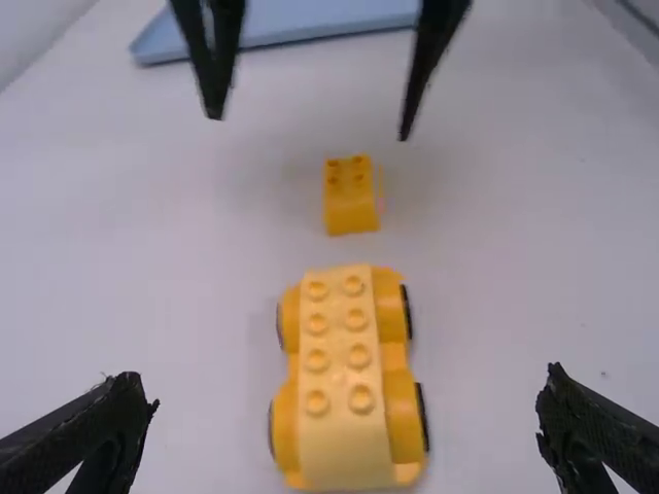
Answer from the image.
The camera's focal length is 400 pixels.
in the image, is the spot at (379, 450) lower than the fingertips yes
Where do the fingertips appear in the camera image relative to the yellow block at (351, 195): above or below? below
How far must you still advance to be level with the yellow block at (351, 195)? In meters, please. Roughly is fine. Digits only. 0.16
